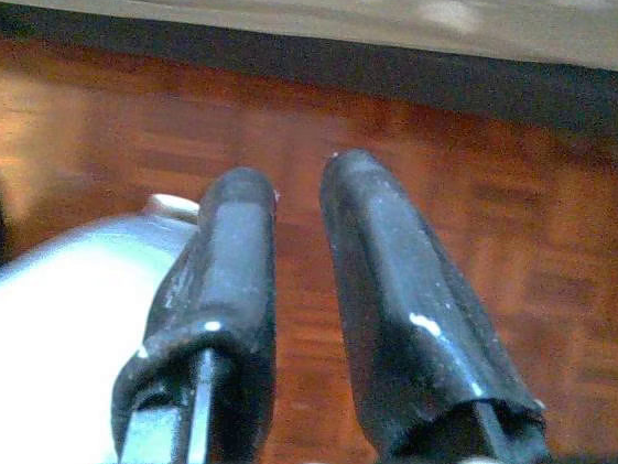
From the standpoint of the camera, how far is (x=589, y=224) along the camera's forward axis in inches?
34.80

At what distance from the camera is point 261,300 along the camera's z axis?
2.37 inches

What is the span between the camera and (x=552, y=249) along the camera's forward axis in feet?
2.868

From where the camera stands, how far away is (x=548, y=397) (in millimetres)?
883

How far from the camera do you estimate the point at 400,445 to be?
6.5 cm

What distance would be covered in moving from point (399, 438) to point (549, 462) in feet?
0.063

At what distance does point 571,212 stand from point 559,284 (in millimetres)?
145

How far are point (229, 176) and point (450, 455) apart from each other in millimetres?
58

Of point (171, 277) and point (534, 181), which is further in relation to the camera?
point (534, 181)

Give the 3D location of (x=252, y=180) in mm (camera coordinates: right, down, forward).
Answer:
(-11, -10, 81)

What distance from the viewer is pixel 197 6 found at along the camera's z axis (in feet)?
1.400

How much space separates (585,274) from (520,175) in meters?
0.237

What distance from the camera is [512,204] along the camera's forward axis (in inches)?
33.95

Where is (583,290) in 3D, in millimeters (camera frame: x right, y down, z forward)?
(540, 115, 882)

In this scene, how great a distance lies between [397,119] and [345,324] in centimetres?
73.4

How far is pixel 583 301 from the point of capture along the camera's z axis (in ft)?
2.896

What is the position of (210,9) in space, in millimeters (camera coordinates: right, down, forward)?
(-99, -223, 432)

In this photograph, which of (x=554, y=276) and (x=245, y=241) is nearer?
(x=245, y=241)

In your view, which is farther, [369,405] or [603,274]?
[603,274]

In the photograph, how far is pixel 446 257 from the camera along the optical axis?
0.216 feet

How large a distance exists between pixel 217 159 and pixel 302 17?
281 millimetres
